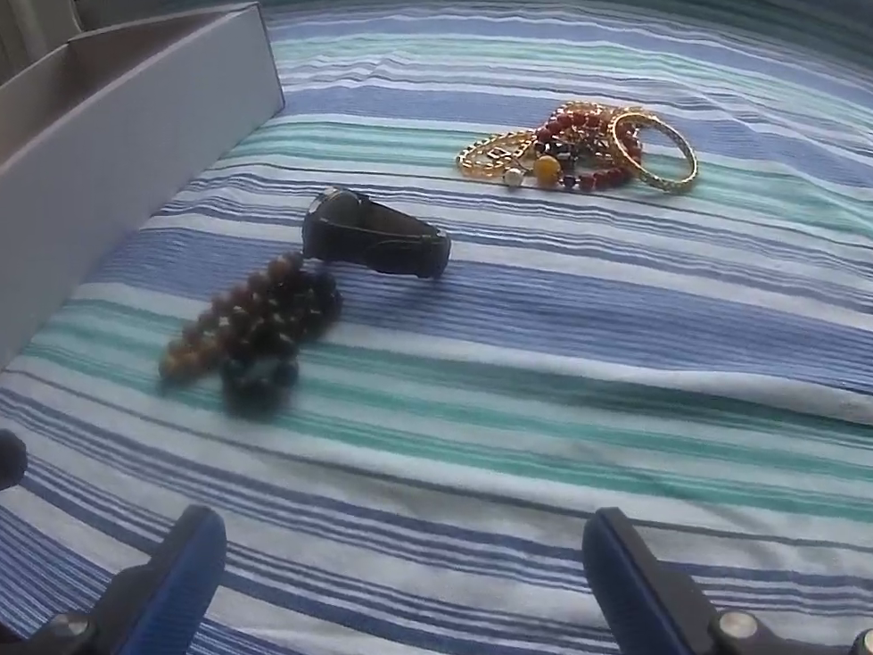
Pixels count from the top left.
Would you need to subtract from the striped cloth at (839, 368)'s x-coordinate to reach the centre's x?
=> Yes
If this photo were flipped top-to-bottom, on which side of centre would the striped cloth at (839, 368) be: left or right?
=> Right
